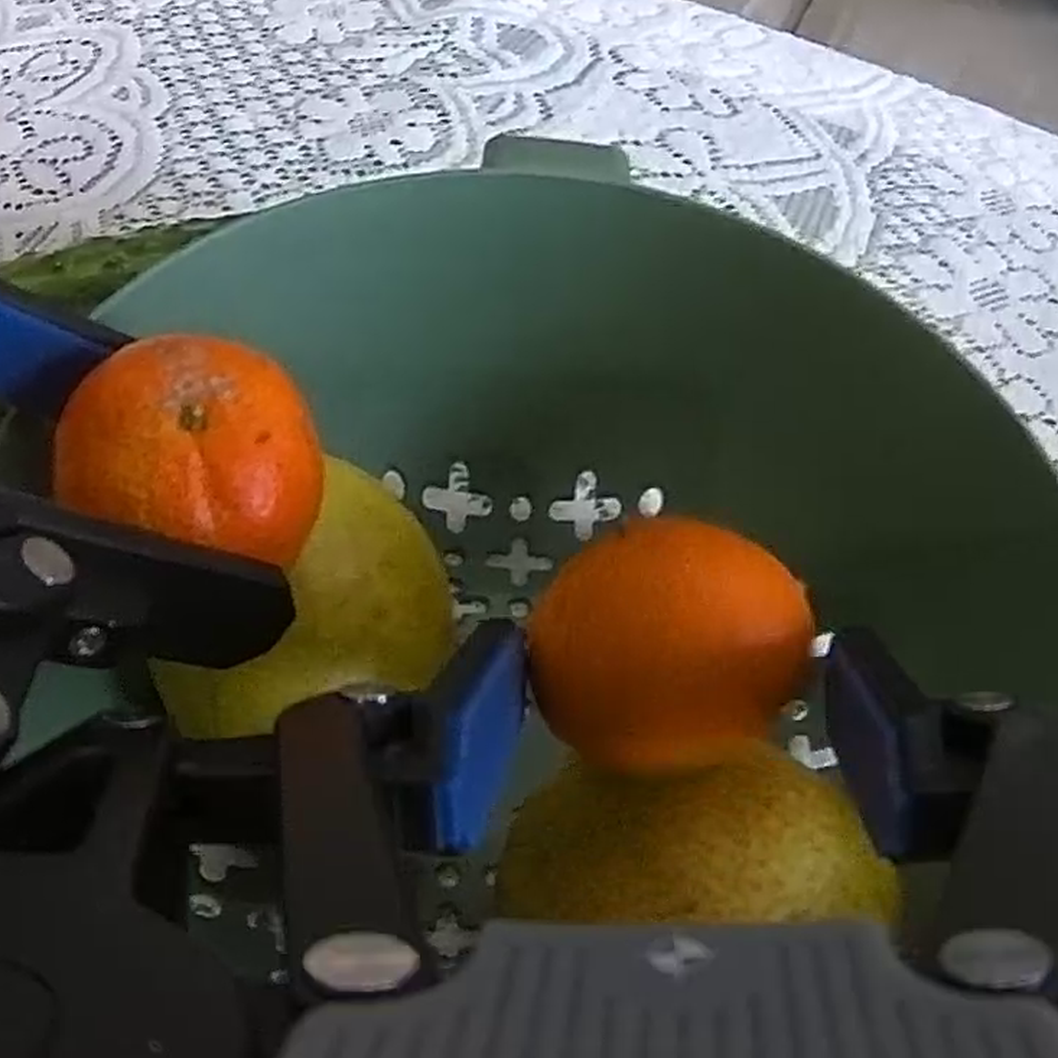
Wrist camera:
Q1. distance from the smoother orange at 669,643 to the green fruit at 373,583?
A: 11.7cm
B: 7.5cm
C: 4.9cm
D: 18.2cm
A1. B

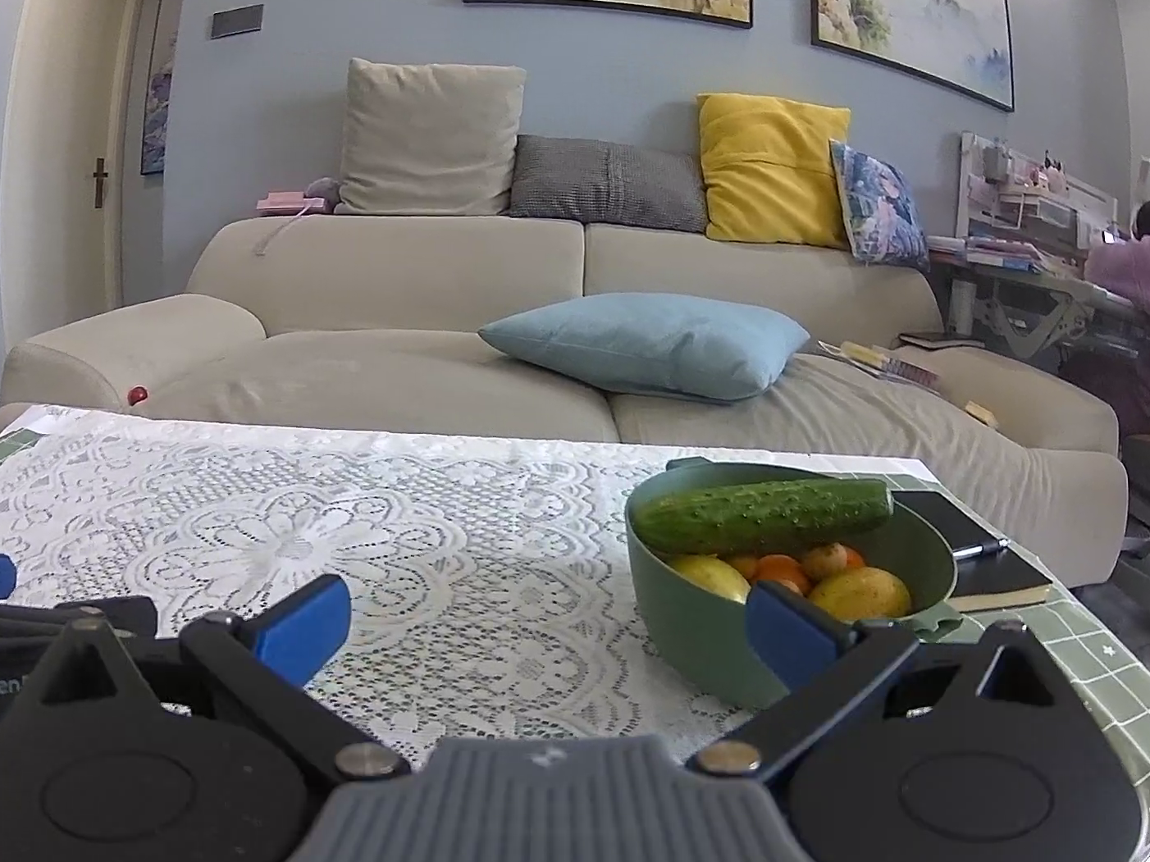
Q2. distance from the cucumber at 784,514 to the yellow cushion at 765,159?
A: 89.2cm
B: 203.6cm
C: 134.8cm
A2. C

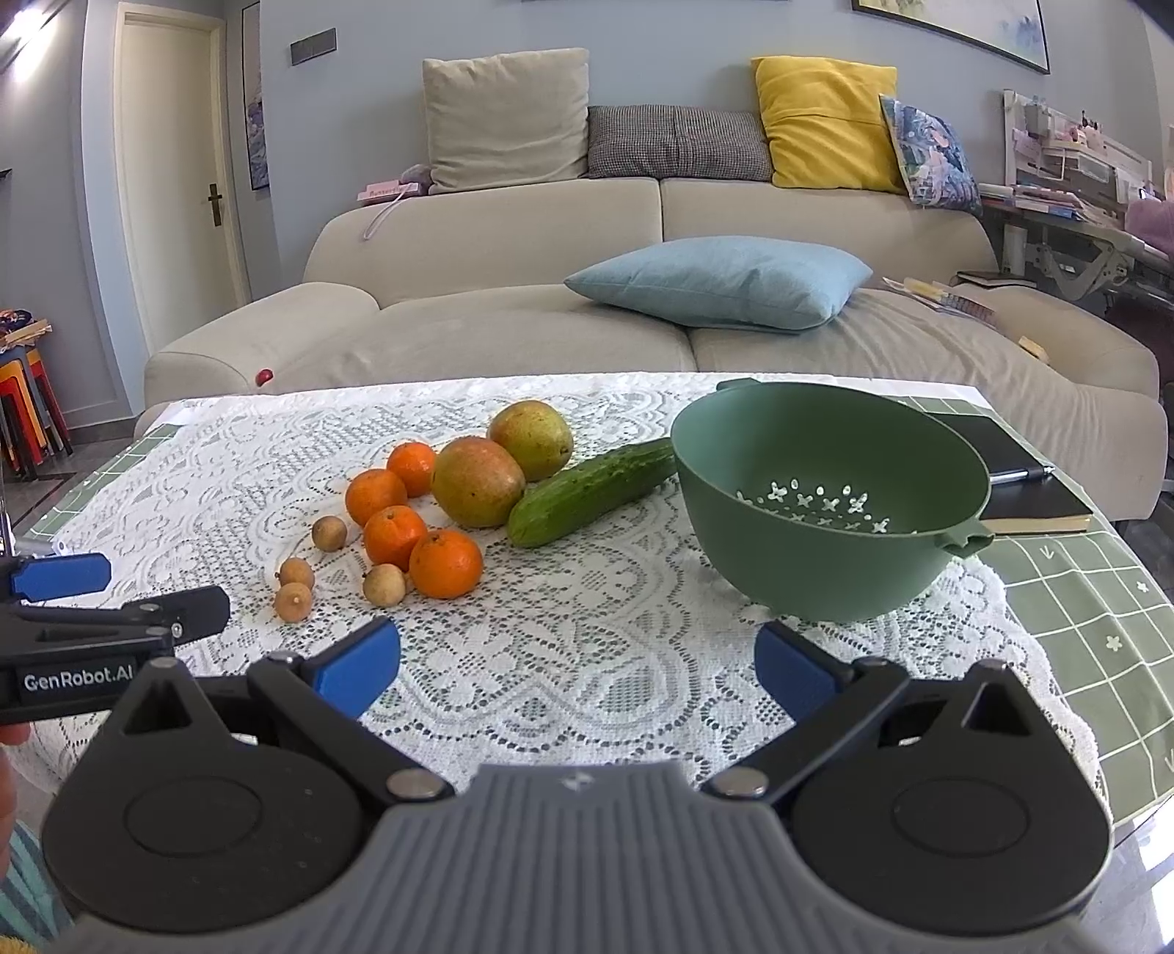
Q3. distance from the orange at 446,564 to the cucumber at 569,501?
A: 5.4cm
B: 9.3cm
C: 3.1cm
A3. B

